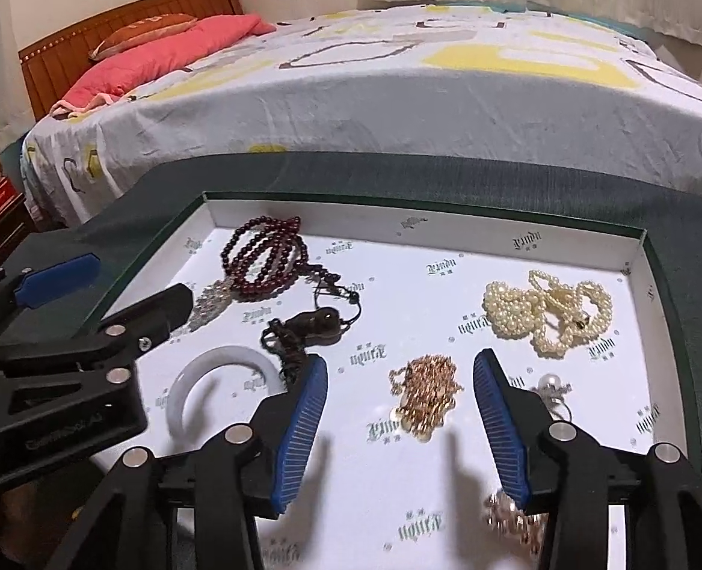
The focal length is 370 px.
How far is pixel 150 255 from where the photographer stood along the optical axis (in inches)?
9.63

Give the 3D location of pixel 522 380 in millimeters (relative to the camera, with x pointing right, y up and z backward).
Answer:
(81, -47, -160)

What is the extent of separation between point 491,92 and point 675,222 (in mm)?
222

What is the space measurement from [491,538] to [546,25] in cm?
117.8

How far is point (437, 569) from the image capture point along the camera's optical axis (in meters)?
0.109

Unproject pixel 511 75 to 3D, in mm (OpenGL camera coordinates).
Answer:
(155, 211, -300)

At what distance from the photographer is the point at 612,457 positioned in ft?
0.210

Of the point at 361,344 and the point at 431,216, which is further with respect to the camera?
the point at 431,216

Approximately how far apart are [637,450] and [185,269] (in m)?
0.312

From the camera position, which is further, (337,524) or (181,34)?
(181,34)

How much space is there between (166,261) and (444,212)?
0.206 metres

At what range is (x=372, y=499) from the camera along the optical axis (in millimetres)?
136

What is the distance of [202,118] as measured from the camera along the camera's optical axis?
49.5 centimetres

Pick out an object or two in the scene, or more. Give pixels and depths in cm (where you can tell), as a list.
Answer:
- blurred rose-gold brooch (511,520): 11.5 cm
- pearl ring (553,388)
- pearl necklace (547,313)
- gold chain (426,397)
- white-lined tray (426,223): 22.6 cm
- dark corded pendant (312,325): 19.3 cm

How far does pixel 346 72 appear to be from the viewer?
385mm

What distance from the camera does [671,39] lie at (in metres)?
0.877

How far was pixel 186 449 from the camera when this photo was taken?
0.532 ft

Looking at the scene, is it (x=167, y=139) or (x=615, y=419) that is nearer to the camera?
(x=615, y=419)
